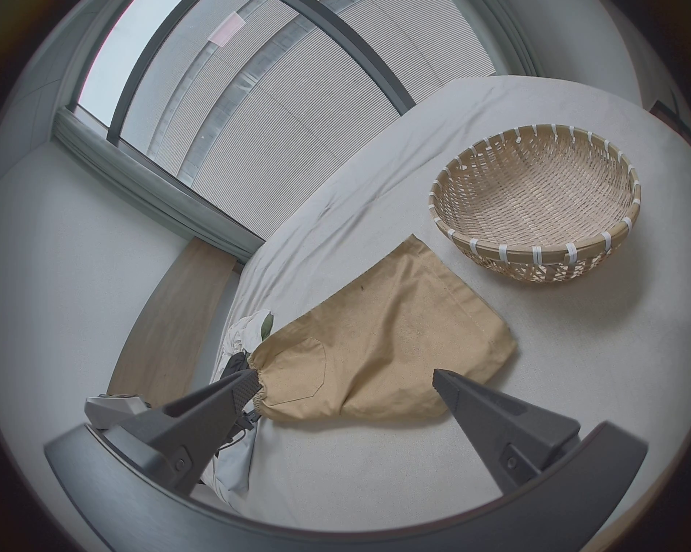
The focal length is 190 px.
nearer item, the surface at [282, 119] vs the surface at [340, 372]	the surface at [340, 372]
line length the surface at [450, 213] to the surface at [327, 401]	13 inches
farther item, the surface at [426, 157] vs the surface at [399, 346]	the surface at [426, 157]
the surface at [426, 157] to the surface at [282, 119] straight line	38 inches
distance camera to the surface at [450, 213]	10 inches
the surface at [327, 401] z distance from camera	10 inches
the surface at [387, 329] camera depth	10 inches
